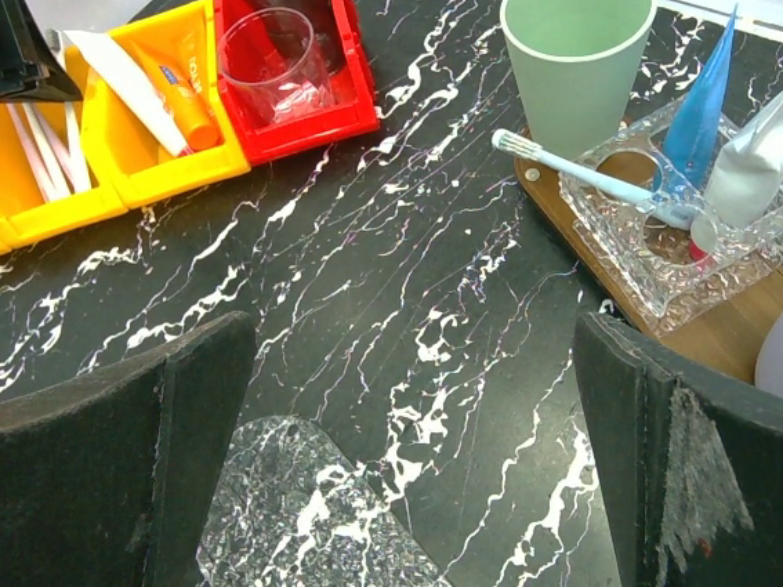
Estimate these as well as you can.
On screen, must the slim toothbrush near x=507, y=141 move down or up to reach the matte green cup near x=577, y=14?

Up

would sliding the gripper to the right take it further from the slim toothbrush near x=507, y=141? Return a boolean.

False

Determine whether the matte green cup near x=577, y=14 lies to the right or left of the gripper in image coordinates.

Right

